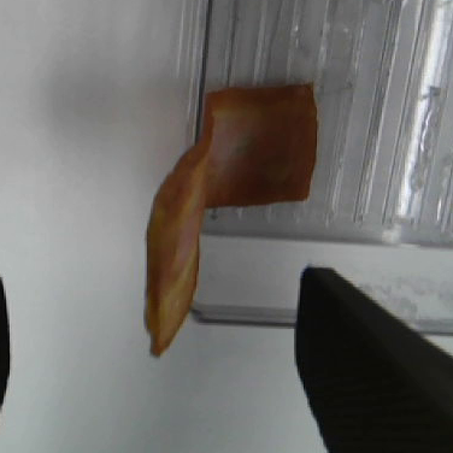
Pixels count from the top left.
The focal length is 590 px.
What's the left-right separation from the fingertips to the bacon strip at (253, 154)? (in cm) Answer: 3.9 cm right
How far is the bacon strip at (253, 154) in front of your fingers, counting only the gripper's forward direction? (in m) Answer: 0.098 m
